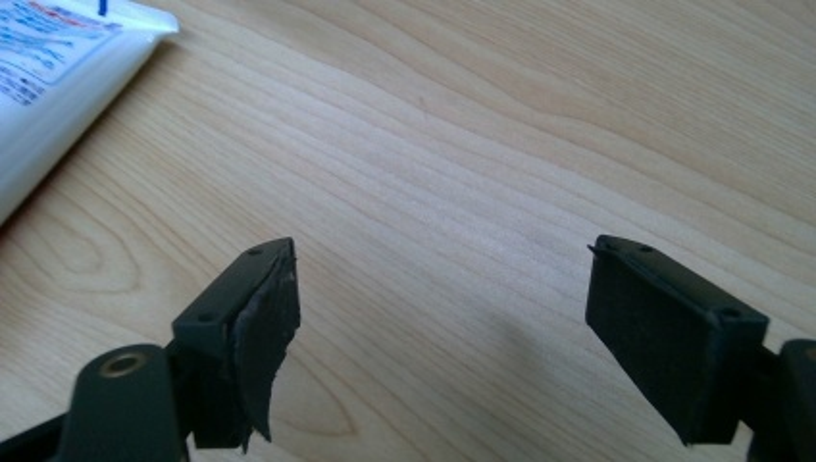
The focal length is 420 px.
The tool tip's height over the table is 2 centimetres.
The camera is 12 centimetres above the table.
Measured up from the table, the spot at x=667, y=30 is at 0 centimetres.
